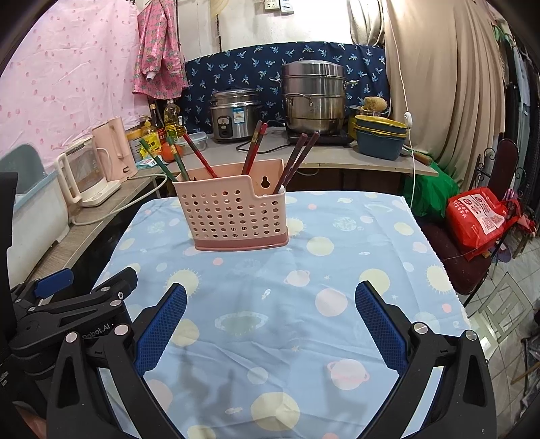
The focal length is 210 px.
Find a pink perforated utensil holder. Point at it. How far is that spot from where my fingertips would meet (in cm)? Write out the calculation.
Where the fingertips would meet: pixel (273, 284), depth ≈ 12.9 cm
Pink perforated utensil holder: pixel (229, 214), depth ≈ 34.7 cm
Forward = object depth - fingertip depth = 34.7 - 12.9 = 21.8 cm
Right of the fingertips ≈ -7.1 cm
Down from the fingertips ≈ -5.8 cm
Straight-line distance = sqrt(forward^2 + right^2 + down^2) = sqrt(21.8^2 + (-7.1)^2 + (-5.8)^2) = 23.6 cm
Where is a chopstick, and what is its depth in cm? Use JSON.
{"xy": [302, 139], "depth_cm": 24.1}
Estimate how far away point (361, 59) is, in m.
0.792
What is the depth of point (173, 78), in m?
0.868
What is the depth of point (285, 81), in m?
0.723
